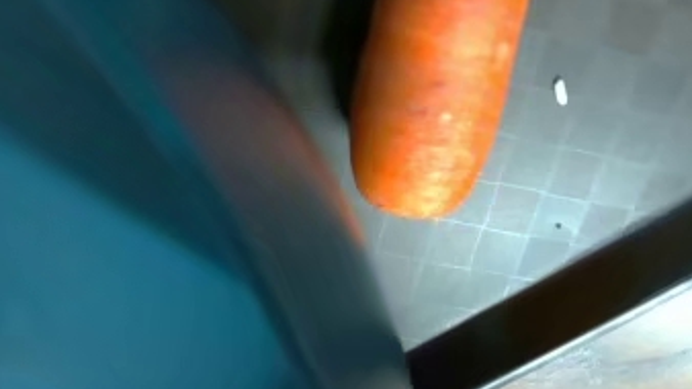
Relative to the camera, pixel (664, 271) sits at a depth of 6.5 in.
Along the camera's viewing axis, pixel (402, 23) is 5.0 in out.
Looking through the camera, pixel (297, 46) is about 5.8 in away.
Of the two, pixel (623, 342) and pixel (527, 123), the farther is pixel (623, 342).
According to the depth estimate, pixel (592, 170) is 6.4 in from the camera.
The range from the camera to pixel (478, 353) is 7.0 in.
